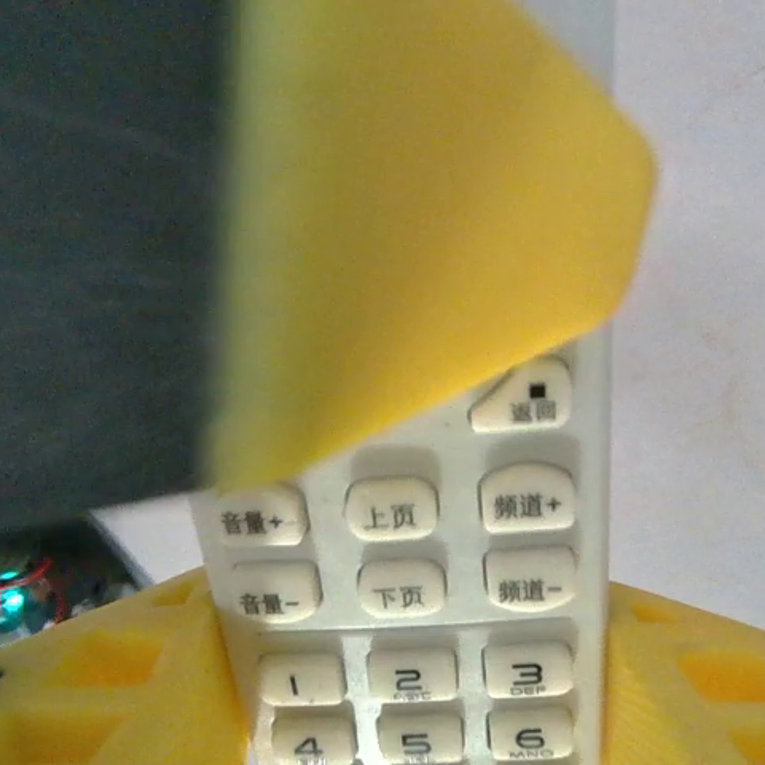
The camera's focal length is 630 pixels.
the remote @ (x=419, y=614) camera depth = 0.069 m
